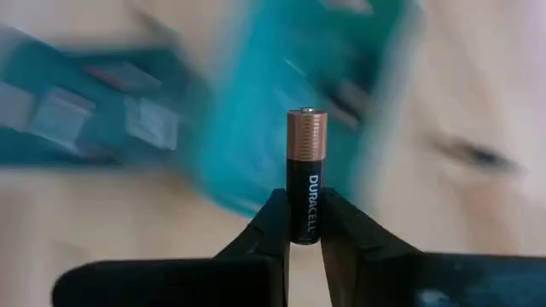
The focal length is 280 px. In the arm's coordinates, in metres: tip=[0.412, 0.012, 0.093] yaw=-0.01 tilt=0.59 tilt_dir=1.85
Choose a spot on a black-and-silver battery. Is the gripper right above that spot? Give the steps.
Black-and-silver battery: at (308, 119)
Spot straight below the gripper: (304, 202)
Error right in the picture ~ 0.004 m
Error up in the picture ~ 0.024 m
Picture right, in the arm's axes = (cos(yaw), sin(yaw)) = (cos(-0.01), sin(-0.01)) = (1.000, -0.010)
Picture up, in the arm's axes = (-sin(yaw), cos(yaw)) = (0.010, 1.000)
Move = error right * picture right + error up * picture up = 0.004 * (1.000, -0.010) + 0.024 * (0.010, 1.000) = (0.004, 0.024) m
Goal = tip + move = (0.412, 0.012) + (0.004, 0.024) = (0.416, 0.036) m
Length of the move = sqrt(0.004**2 + 0.024**2) = 0.024 m
Lined up (within 0.02 m)? 0.024 >= 0.02, so no
